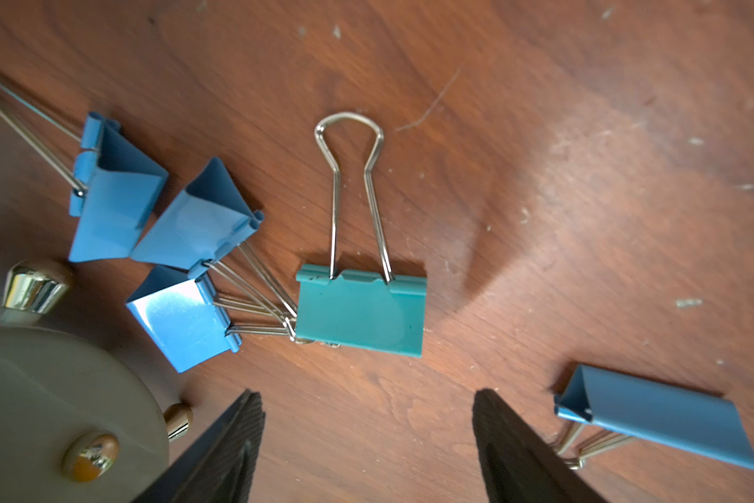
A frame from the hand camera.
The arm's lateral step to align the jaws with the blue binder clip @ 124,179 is 8.4 cm left.
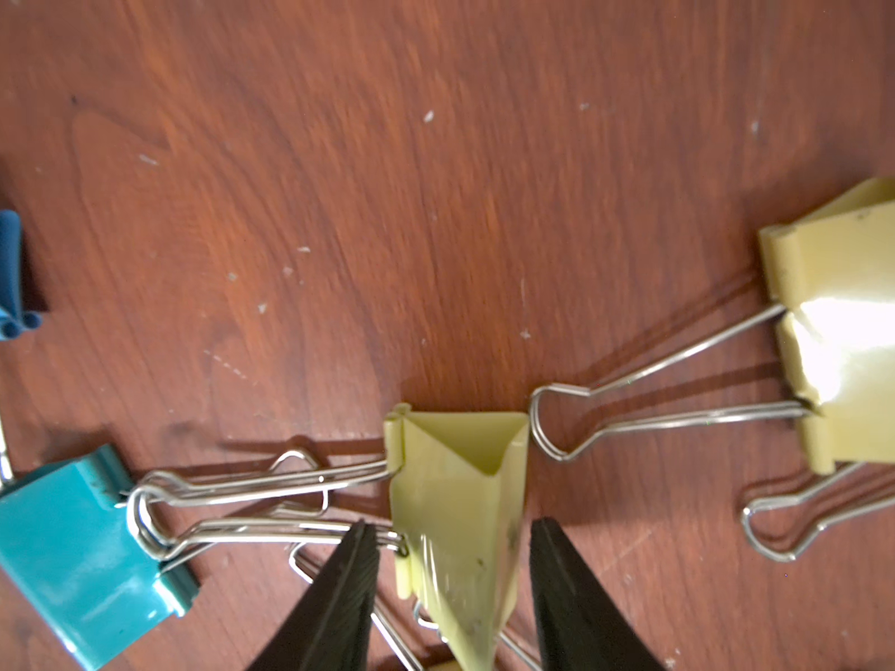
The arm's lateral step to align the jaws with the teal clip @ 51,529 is 10.4 cm left.
